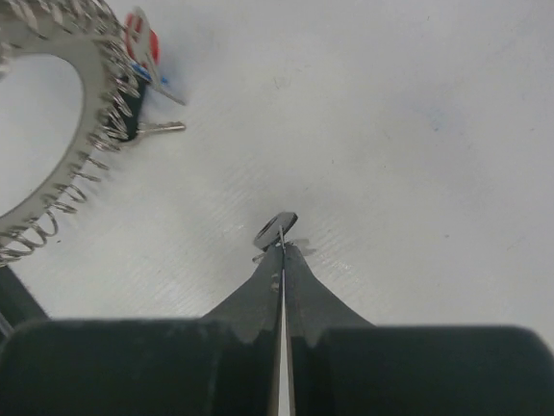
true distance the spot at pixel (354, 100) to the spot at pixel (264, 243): 0.119 meters
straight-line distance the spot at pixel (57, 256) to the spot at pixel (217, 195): 0.119 meters
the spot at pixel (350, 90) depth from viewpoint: 0.266 meters
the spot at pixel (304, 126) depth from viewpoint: 0.265 meters
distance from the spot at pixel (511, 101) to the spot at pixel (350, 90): 0.118 meters
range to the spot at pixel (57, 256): 0.262 meters
